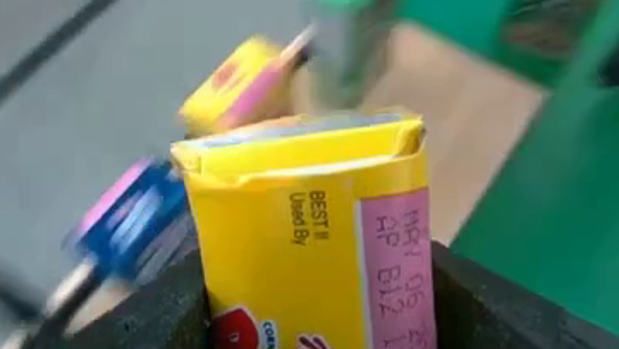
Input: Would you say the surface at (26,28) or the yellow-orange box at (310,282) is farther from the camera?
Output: The surface at (26,28).
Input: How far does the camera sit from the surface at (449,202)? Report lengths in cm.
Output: Approx. 45.5cm.
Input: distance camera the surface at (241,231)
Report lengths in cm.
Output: Approx. 7.9cm.
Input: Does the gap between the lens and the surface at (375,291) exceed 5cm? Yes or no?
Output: Yes.
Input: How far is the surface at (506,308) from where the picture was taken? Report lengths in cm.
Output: Approx. 7.7cm.
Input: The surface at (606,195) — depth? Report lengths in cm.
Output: Approx. 50.5cm.
